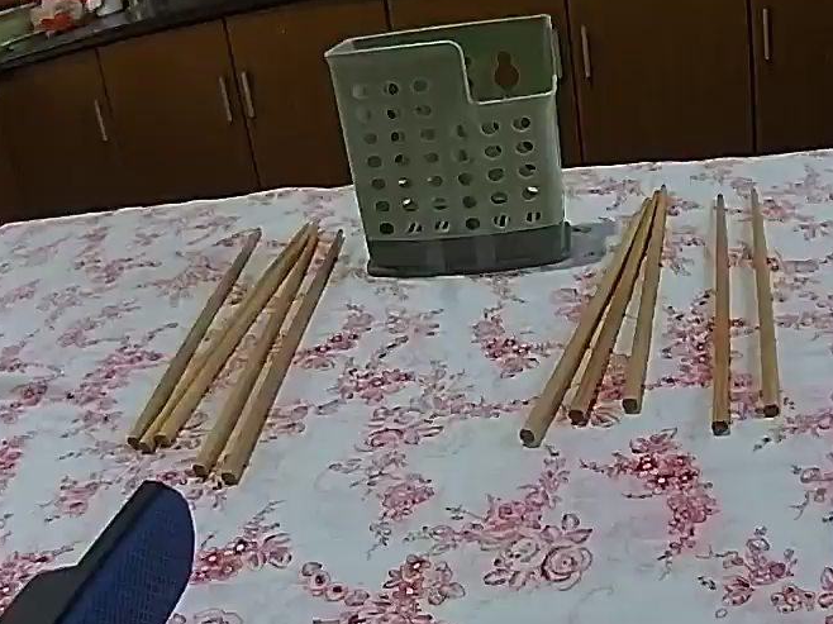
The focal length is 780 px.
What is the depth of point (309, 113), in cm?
169.9
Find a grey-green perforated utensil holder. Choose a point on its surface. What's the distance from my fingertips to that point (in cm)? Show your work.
Where the fingertips would meet: pixel (525, 474), depth ~ 12.9 cm
Grey-green perforated utensil holder: pixel (446, 113), depth ~ 44.0 cm
Forward = object depth - fingertip depth = 44.0 - 12.9 = 31.1 cm
Right of the fingertips ~ -4.3 cm
Down from the fingertips ~ -12.0 cm
Straight-line distance = sqrt(forward**2 + right**2 + down**2) = sqrt(31.1**2 + (-4.3)**2 + (-12.0)**2) = 33.6 cm
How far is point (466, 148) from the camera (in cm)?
45.0
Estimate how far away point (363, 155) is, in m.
0.461
